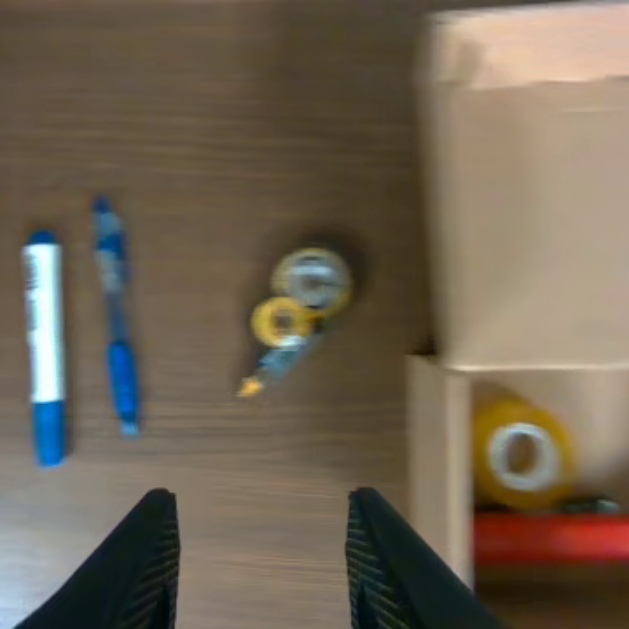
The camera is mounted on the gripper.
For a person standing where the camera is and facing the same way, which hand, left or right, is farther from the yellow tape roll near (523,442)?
Left.
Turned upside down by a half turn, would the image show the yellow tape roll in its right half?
No.
